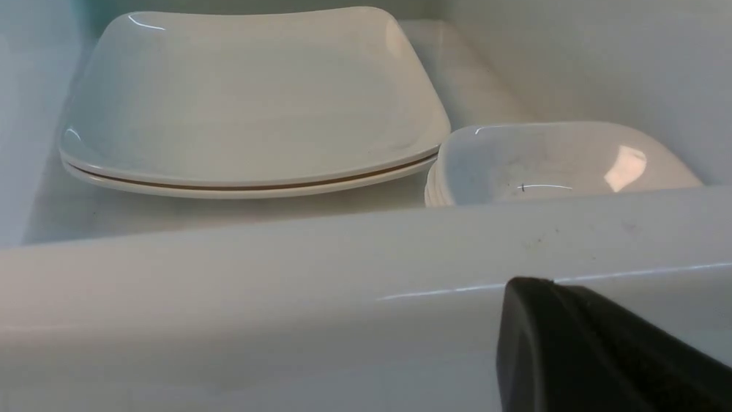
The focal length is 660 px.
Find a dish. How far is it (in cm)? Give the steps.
Position in the image: (271, 99)
Edges: (70, 102), (436, 94)
Size in the image = sqrt((436 - 70)**2 + (102 - 94)**2) = 366 px
Actual size ~ 24.2 cm
Distance = focal length * actual size / size in the image = 660 * 24.2 / 366 = 43.6 cm
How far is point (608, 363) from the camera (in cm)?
9.0
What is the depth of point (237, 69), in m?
0.494
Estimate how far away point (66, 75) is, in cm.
49.4
